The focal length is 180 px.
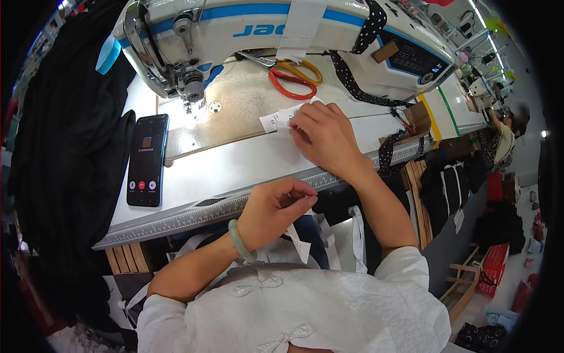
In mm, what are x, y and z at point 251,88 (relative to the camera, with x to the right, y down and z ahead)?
(-45, -172, 304)

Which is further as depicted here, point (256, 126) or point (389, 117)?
point (389, 117)

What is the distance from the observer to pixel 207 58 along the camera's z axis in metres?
0.150

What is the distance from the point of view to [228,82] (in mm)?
300

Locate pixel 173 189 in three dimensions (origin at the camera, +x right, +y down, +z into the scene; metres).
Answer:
(-0.164, 0.014, 0.260)

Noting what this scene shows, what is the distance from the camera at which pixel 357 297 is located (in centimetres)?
20.6

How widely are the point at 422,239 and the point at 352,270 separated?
0.447 meters

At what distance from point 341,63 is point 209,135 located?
0.278 metres

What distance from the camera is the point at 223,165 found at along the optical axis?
282mm

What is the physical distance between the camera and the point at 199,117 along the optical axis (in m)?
0.283

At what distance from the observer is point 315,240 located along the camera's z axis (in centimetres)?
49.3

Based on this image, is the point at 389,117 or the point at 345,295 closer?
the point at 345,295

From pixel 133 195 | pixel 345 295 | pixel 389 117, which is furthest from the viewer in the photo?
pixel 389 117

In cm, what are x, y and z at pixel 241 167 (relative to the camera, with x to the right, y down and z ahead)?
(-5.4, -2.2, 28.5)

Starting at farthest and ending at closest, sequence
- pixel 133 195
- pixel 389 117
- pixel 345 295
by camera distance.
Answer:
1. pixel 389 117
2. pixel 133 195
3. pixel 345 295

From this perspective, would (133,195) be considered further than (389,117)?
No

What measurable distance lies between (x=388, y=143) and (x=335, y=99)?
141 millimetres

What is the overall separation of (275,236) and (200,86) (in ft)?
0.658

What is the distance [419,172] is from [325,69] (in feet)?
2.488

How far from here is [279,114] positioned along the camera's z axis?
0.303 metres

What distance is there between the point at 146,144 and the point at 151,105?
90 millimetres

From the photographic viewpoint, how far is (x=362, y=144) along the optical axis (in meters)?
0.326

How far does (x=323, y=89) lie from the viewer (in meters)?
0.328
